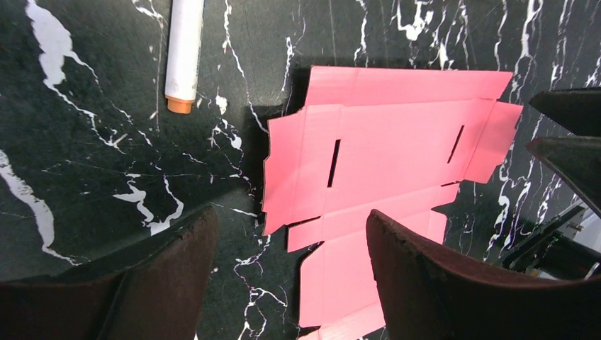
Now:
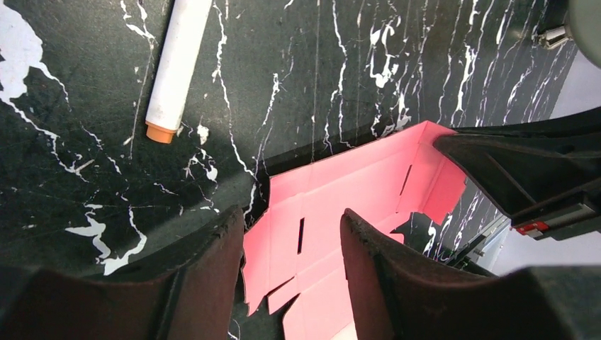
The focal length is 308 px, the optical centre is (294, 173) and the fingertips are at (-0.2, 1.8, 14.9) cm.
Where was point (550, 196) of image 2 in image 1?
out of view
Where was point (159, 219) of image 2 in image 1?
[192, 187]
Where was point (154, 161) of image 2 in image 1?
[180, 132]
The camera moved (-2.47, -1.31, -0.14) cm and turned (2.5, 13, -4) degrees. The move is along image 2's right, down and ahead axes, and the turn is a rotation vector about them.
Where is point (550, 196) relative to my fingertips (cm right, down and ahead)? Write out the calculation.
Match in image 1: out of view, so can't triangulate
Depth by eye ≈ 20.6 cm
Right of the camera ≈ 17.4 cm
Down from the camera ≈ 1.6 cm
From the fingertips = (right, down, depth) − fingertips = (17.4, 1.6, 20.6) − (-0.2, 1.8, 14.9) = (17.6, -0.2, 5.7) cm
Between the fingers? no
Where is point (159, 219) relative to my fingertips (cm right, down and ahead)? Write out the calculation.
Match in image 1: (192, 187)
Lens distortion: small
Without the rotation = (192, 187) rotated by (-2.5, -13, 4) degrees = (105, 192)
Parallax in x = 105 − 159 = -54 px
Pixels from centre = 105 − 294 = -189 px
Depth = (focal length × move right − pixels from centre × move ahead) ÷ parallax = (308 × (-2.47) − (-189) × (-0.14)) ÷ (-54) = (-760.76 − 26.46) ÷ (-54) = -787.22 ÷ (-54) = 14.6 cm
Right of the camera = (x − centre x) × depth ÷ focal length = (159 − 294) × 14.6 ÷ 308 = -6.4 cm
Down from the camera = (y − centre y) × depth ÷ focal length = (219 − 173) × 14.6 ÷ 308 = 2.2 cm
From the fingertips = (right, down, depth) − fingertips = (-6.4, 2.2, 14.6) − (-0.2, 1.8, 14.9) = (-6.2, 0.4, -0.3) cm
Between the fingers? no
